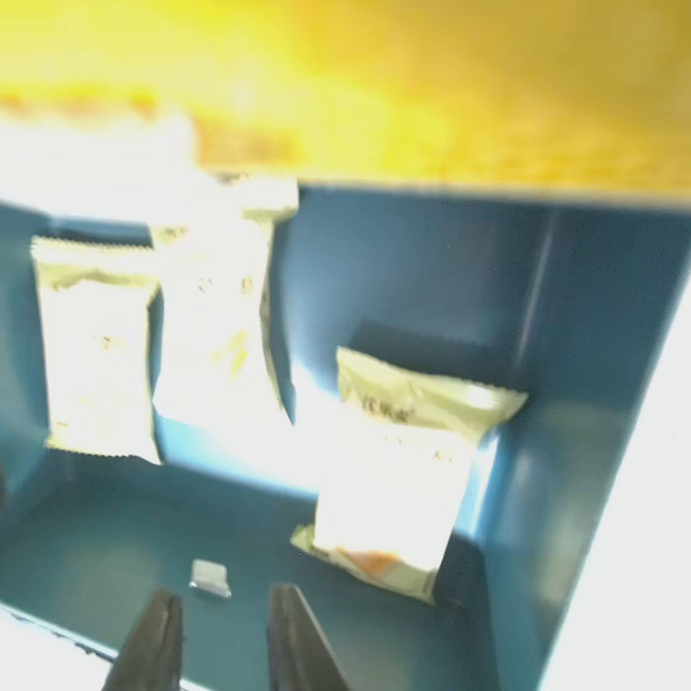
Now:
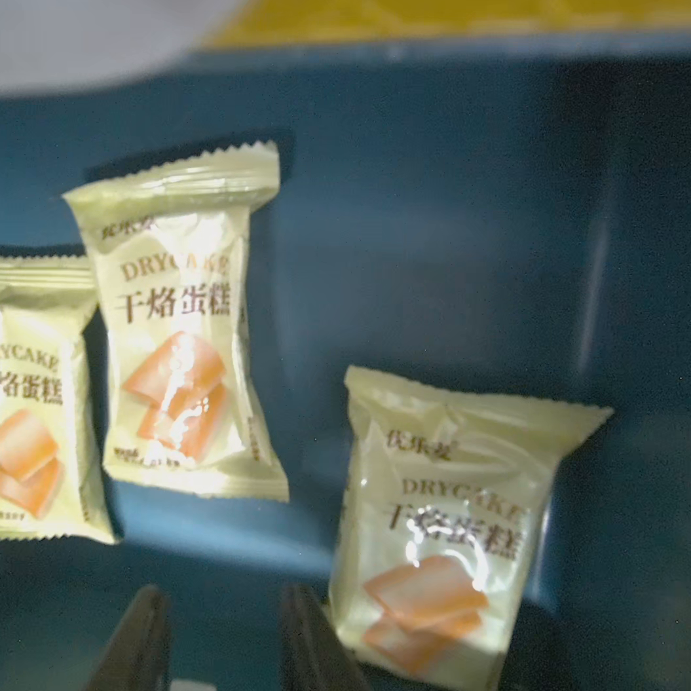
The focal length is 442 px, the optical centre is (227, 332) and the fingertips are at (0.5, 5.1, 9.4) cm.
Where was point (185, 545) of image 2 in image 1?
[211, 471]
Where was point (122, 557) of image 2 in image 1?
[164, 475]
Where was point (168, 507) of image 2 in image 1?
[199, 441]
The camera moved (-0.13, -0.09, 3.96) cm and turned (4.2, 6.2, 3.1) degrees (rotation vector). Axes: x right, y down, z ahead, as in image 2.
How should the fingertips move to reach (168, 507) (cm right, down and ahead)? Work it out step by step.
Match in image 1: (199, 441)
Lens distortion: small, but non-square pixels can throw off triangulation
Depth ≈ 17.2 cm
Right of the camera ≈ -2.3 cm
Down from the camera ≈ 6.3 cm
From the fingertips = (right, down, depth) - fingertips = (-2.3, 6.3, 17.2) - (0.5, 5.1, 9.4) = (-2.8, 1.2, 7.8) cm
Would the fingertips close on that exact spot? no
